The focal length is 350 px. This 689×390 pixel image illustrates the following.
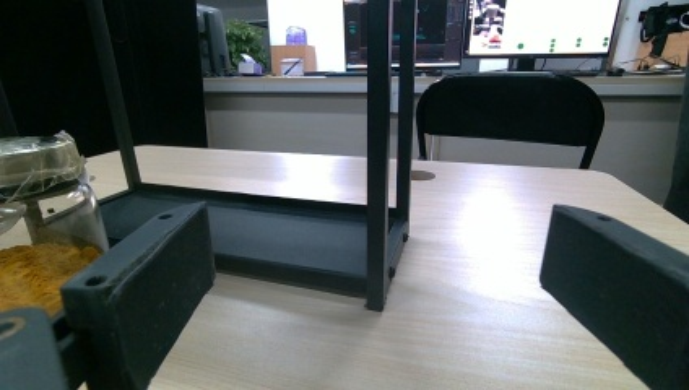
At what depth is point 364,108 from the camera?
5.519 feet

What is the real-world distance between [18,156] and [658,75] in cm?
187.6

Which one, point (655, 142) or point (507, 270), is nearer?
point (507, 270)

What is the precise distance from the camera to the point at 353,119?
1.717 meters

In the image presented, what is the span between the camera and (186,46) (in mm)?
1422

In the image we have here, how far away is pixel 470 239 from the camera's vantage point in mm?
326

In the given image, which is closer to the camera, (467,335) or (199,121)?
(467,335)

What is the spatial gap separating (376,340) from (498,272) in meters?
0.124

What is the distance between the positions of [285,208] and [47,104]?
1.258 m

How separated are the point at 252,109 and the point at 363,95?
0.596m

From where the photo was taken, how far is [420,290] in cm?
25.5

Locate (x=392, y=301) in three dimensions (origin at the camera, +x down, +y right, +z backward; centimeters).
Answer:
(7.3, 3.3, -24.2)

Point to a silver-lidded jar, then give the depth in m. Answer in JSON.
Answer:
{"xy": [44, 220], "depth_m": 0.173}

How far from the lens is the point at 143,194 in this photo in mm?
409

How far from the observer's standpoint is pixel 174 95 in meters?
1.502

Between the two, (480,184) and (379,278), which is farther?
(480,184)

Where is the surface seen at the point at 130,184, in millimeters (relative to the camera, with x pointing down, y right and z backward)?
(-12, -242, -401)

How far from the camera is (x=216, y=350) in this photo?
201 mm
